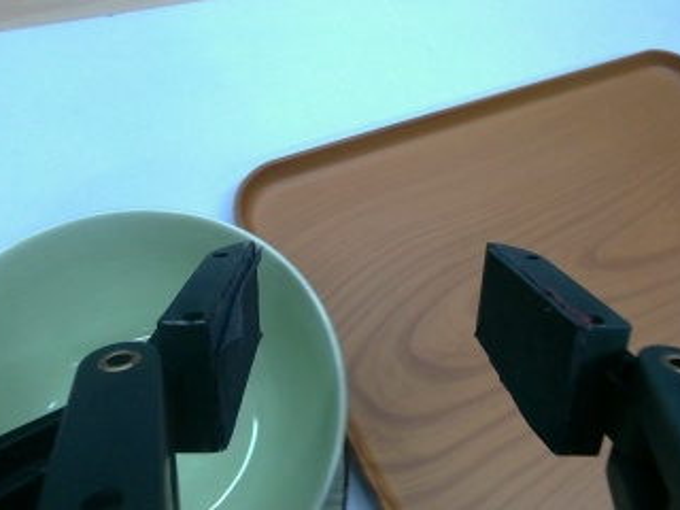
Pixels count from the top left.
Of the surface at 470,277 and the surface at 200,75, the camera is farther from the surface at 200,75.
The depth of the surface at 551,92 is 33.5 cm.
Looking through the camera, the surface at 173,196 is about 24.2 cm away.
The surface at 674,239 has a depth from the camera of 28.1 cm.
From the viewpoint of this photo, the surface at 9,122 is 25.1 cm away.
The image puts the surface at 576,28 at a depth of 39.7 cm.
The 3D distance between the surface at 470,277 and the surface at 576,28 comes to 28.9 cm.
